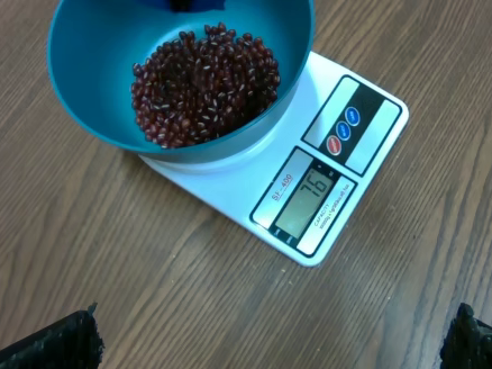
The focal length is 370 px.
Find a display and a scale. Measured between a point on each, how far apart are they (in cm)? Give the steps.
Display: pixel (293, 219), depth ≈ 27.2 cm
Scale: pixel (285, 187), depth ≈ 27.6 cm
Offset across the image ≈ 2.5 cm
Depth offset = 27.6 − 27.2 = 0.4 cm
Total distance = √(offset across the image² + depth offset²) = √(2.5² + 0.4²) = 2.5 cm
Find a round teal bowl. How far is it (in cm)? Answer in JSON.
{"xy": [109, 33], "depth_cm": 26.7}
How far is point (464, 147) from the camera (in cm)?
29.3
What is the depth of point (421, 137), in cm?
29.9
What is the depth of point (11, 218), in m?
0.311
